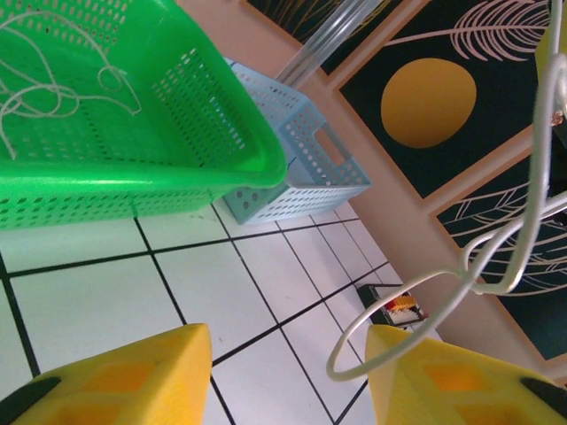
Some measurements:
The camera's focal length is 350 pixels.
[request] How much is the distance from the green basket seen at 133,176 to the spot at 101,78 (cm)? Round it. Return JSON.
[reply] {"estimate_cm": 25}
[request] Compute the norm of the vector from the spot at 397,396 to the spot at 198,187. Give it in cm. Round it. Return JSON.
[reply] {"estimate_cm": 17}
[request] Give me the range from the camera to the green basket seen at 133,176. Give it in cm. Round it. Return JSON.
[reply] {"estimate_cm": 17}
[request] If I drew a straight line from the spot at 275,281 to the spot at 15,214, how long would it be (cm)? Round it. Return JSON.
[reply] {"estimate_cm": 25}
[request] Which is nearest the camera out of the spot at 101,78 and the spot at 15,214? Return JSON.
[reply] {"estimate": "spot at 15,214"}
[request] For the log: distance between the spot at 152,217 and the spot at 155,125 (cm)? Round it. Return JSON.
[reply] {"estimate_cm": 13}
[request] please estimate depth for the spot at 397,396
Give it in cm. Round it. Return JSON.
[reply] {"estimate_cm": 7}
